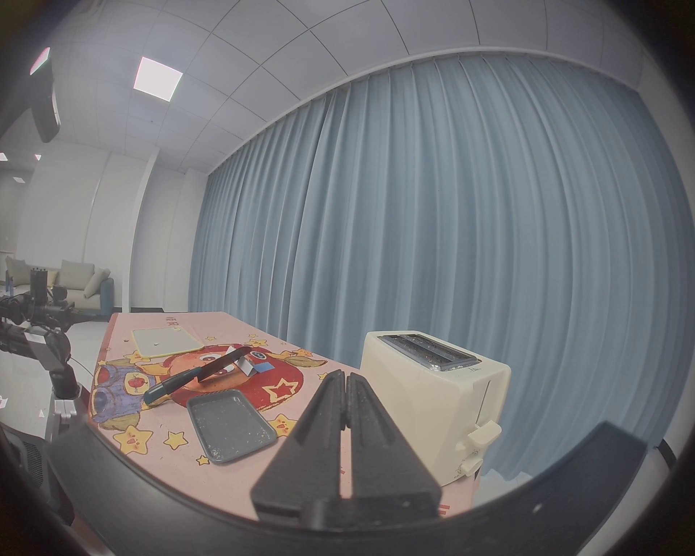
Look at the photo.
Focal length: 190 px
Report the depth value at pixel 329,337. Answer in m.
I'd estimate 1.206 m.
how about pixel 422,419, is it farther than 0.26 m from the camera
No.
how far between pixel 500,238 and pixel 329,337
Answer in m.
Just about 1.122 m.
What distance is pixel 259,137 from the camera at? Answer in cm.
Approximately 203.4 cm.
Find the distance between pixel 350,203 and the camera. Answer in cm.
About 112.4 cm from the camera.
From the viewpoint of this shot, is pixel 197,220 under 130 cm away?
No.
